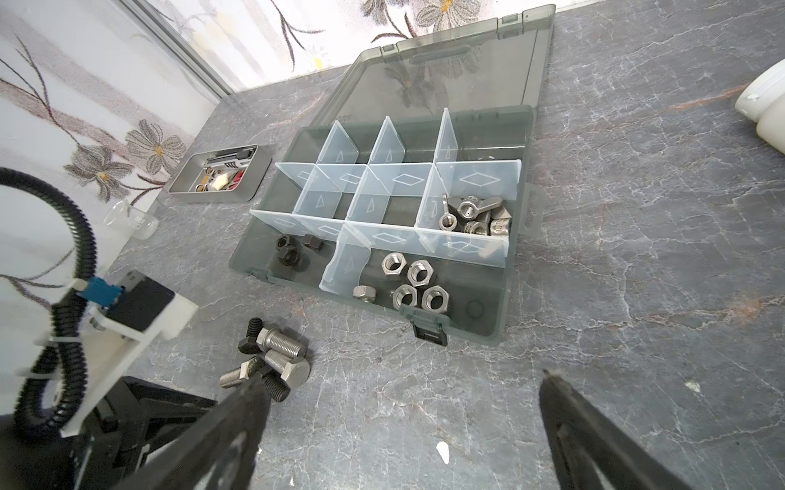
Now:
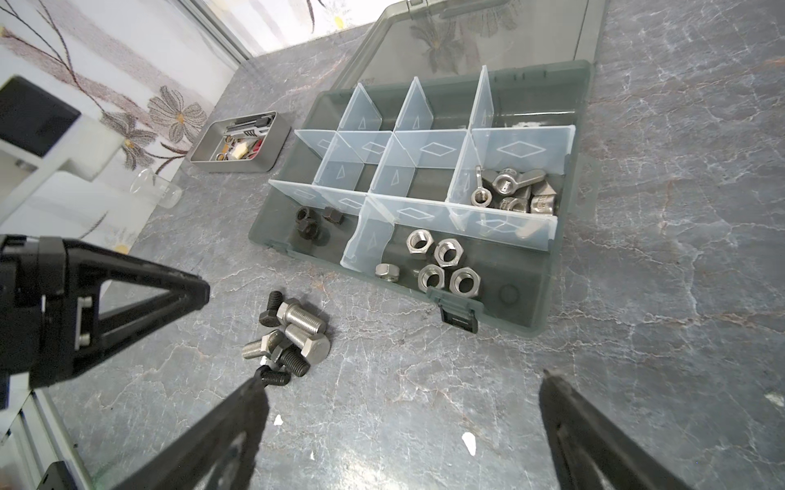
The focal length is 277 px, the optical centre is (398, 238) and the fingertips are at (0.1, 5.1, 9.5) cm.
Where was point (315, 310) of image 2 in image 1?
[295, 335]
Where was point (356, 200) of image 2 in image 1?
[334, 227]
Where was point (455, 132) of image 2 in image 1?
[422, 165]
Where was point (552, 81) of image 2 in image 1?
[504, 121]
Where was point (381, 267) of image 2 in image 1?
[359, 289]
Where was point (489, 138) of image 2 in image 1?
[453, 169]
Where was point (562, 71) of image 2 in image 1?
[511, 113]
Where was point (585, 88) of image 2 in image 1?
[529, 128]
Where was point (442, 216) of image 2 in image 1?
[413, 239]
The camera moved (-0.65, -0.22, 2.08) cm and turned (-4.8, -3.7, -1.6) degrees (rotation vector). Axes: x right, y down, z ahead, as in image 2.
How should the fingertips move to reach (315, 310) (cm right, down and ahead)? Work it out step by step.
Match in image 1: (295, 335)
Lens distortion: small
Without the rotation = (295, 335) rotated by (4.8, 3.7, 1.6) degrees = (315, 305)
Disparity in y = 305 - 310 = -5 px, too small to triangulate
Depth ≈ 29.3 cm
Right of the camera ≈ -8.8 cm
Down from the camera ≈ 7.2 cm
From the fingertips = (right, down, depth) - fingertips = (-8.8, 7.2, 29.3) - (0.1, 5.1, 9.5) = (-8.9, 2.1, 19.8) cm
If I closed now, would that point be between the fingertips? no
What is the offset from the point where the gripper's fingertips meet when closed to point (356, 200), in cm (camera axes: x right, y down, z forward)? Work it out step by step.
Match in image 1: (334, 227)
Lens distortion: small
Without the rotation = (334, 227) rotated by (4.8, 3.7, 1.6) degrees = (353, 202)
Disparity in x = 353 - 356 = -3 px, too small to triangulate
Depth ≈ 26.2 cm
Right of the camera ≈ -3.9 cm
Down from the camera ≈ -3.4 cm
From the fingertips = (right, down, depth) - fingertips = (-3.9, -3.4, 26.2) - (0.1, 5.1, 9.5) = (-4.0, -8.5, 16.7) cm
If I closed now, would that point be between the fingertips? no
